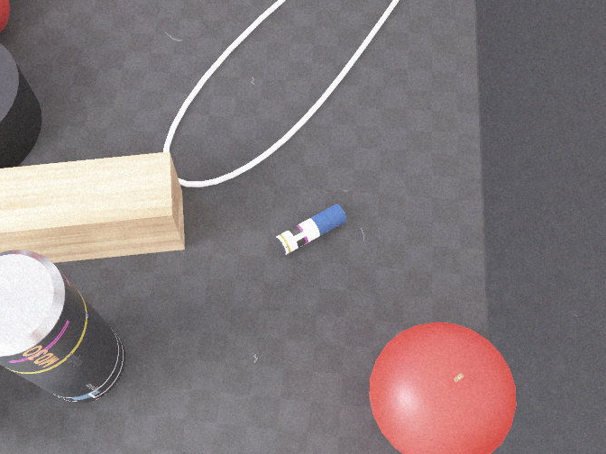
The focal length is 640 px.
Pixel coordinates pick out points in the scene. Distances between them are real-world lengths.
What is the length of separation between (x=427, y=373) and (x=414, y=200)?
160 millimetres

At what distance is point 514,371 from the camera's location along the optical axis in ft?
3.489

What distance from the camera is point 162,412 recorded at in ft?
1.325

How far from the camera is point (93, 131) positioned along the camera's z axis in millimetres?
492

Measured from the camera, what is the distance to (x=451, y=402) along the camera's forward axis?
1.111 feet

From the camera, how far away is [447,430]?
1.108 ft

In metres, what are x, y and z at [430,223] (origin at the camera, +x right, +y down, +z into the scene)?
(0.091, -0.002, 0.464)

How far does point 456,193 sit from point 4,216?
0.312 metres

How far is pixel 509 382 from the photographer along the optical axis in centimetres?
35.5

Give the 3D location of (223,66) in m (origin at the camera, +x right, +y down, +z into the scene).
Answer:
(-0.065, -0.131, 0.520)

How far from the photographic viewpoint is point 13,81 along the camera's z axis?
17.78 inches

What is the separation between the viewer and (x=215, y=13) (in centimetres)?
54.4
